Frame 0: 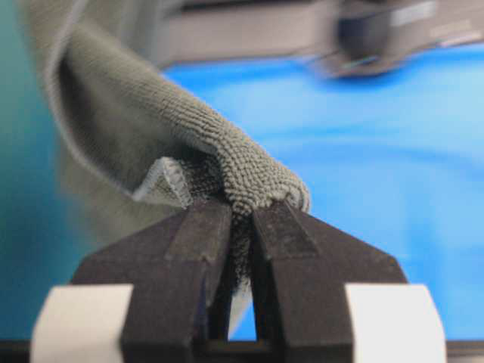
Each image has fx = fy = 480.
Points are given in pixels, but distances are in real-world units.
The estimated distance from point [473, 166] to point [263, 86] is 32.9 cm.
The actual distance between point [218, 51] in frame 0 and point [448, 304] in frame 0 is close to 52.8 cm.
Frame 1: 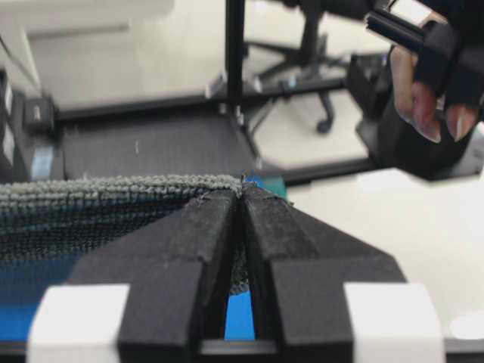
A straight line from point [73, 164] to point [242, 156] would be 17.7 cm long.
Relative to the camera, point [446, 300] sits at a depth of 41.7 cm.
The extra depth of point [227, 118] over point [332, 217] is 8.2 cm.
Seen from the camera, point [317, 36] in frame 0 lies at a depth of 78.0 cm.
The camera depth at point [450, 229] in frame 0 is 57.8 cm.
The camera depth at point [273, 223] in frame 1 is 10.3 cm.
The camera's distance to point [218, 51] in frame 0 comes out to 82.0 cm.
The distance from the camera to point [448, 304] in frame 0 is 53.1 cm.
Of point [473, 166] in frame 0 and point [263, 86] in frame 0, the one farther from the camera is point [263, 86] in frame 0.
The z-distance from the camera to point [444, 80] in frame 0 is 70.9 cm.
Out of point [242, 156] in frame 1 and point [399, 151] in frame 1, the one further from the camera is point [242, 156] in frame 1.
